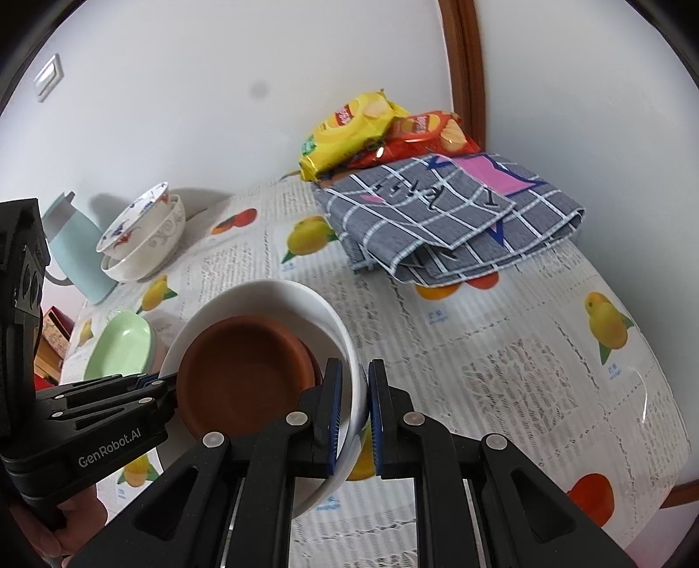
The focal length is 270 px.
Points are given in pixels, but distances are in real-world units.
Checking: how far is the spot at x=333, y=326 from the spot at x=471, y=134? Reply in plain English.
~57.8 cm
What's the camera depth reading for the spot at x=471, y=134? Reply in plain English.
Depth: 47.3 cm.
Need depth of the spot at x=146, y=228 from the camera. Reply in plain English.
31.2 cm, roughly.
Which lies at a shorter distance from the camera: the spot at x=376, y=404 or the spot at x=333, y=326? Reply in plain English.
Pretty sure it's the spot at x=376, y=404.
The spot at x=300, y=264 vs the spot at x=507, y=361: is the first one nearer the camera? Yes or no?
No.
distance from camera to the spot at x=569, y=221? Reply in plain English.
Estimated at 22.1 cm.
